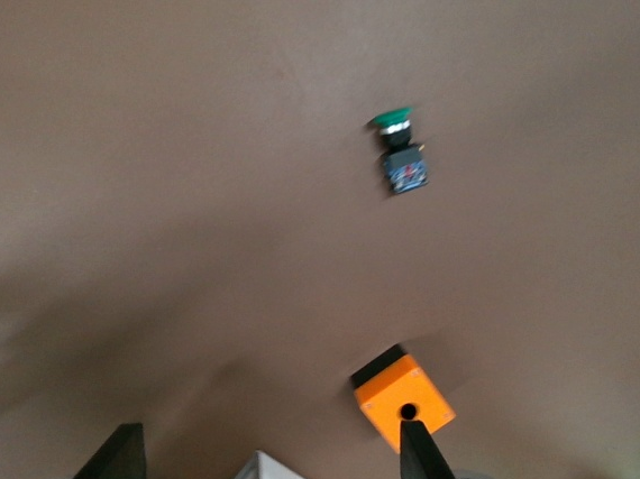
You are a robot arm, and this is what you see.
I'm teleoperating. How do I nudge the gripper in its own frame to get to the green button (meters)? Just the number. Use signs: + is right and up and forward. 0.111, 0.144, 0.278
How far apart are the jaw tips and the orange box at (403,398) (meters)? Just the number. 0.318
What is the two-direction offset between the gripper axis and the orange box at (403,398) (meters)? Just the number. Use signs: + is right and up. 0.120, -0.106
